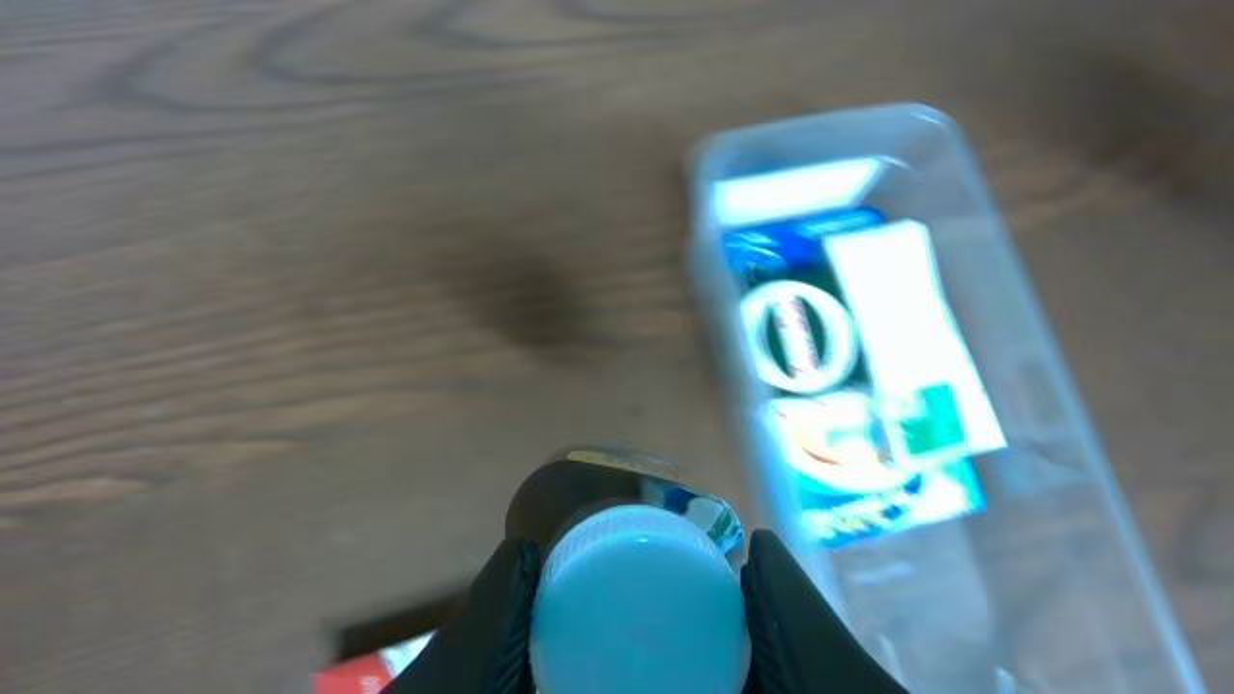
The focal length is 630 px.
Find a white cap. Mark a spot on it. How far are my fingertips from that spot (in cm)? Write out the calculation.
Where the fingertips would meet: at (614, 568), depth ≈ 9.5 cm
White cap: at (641, 608), depth ≈ 7.4 cm
Forward = object depth − fingertip depth = 7.4 − 9.5 = -2.1 cm
Right of the fingertips ≈ 0.3 cm
Down from the fingertips ≈ -0.3 cm
Distance = √(forward² + right² + down²) = √((-2.1)² + 0.3² + (-0.3)²) = 2.1 cm
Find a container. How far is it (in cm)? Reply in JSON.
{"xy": [995, 594], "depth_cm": 33.5}
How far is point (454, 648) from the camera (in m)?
0.06
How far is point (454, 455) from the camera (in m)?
0.34
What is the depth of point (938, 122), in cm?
29.9
